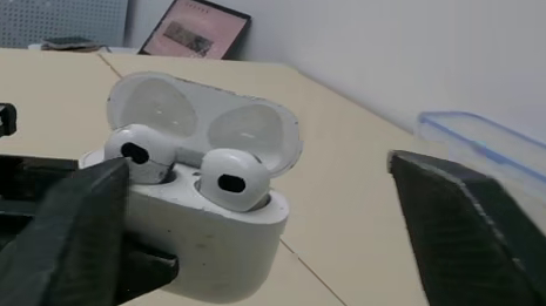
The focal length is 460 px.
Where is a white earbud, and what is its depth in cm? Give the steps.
Pixel: (235, 179)
Endpoints: (200, 174), (269, 186)
Size in pixels = sqrt((269 - 200)**2 + (186 - 174)**2) = 70 px
Physical size ~ 1.6 cm
Distance from the camera = focal length * physical size / size in pixels = 460 * 1.6 / 70 = 10.5 cm
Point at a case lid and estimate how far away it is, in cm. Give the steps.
Pixel: (203, 116)
Endpoints: (108, 102), (301, 150)
Size in pixels = sqrt((301 - 108)**2 + (150 - 102)**2) = 199 px
Physical size ~ 5.3 cm
Distance from the camera = focal length * physical size / size in pixels = 460 * 5.3 / 199 = 12.3 cm
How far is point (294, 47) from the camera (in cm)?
88.3
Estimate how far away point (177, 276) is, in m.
0.11
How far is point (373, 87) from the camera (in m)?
0.75
